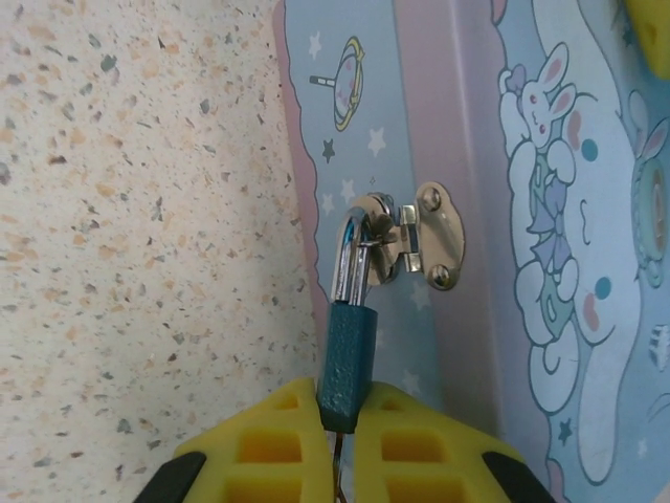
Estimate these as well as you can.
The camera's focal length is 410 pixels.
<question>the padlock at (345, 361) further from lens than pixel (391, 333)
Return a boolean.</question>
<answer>false</answer>
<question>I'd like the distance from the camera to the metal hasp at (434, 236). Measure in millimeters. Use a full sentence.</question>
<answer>The range from the camera to the metal hasp at (434, 236) is 86 mm.</answer>
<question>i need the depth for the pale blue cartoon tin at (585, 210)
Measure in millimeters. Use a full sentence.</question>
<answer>The depth of the pale blue cartoon tin at (585, 210) is 94 mm.</answer>
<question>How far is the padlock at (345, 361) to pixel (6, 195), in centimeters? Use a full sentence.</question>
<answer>A straight line from the padlock at (345, 361) to pixel (6, 195) would be 9 cm long.</answer>
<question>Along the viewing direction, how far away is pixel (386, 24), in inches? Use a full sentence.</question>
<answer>In this image, the depth of pixel (386, 24) is roughly 3 in.</answer>
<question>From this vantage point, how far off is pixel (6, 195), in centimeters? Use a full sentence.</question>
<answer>The distance from the camera to pixel (6, 195) is 10 cm.</answer>
